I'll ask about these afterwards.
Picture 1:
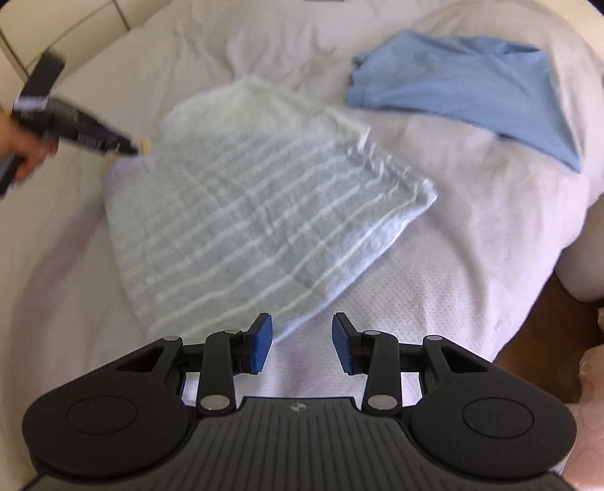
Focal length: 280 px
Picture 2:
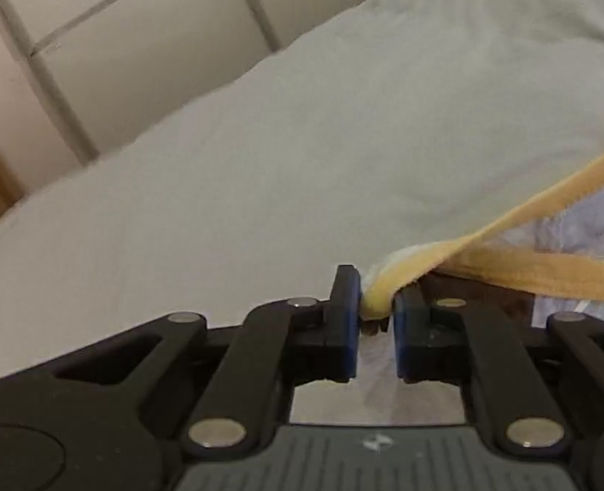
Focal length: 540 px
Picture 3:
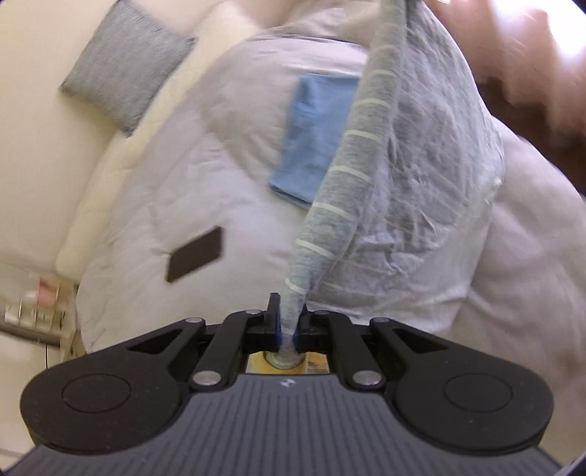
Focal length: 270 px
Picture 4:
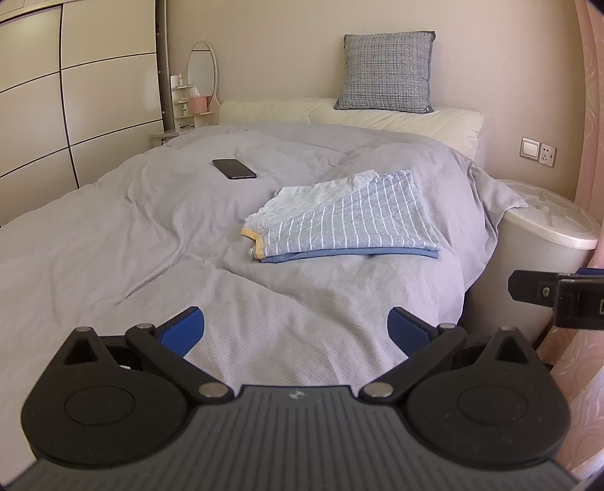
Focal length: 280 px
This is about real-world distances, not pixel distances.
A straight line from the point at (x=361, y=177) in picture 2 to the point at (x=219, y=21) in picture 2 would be 157.4 centimeters long.
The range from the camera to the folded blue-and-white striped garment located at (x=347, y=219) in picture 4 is 52.9 centimeters.
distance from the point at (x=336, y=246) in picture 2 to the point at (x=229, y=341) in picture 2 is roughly 36.8 centimeters
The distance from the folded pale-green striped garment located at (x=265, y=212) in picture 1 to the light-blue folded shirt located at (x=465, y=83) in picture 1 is 31.0 centimeters.
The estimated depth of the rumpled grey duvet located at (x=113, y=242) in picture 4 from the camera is 56.3 centimeters.
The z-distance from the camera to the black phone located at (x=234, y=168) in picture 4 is 74.1 centimeters.
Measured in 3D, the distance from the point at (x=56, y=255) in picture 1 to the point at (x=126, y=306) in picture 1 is 19.9 centimeters.
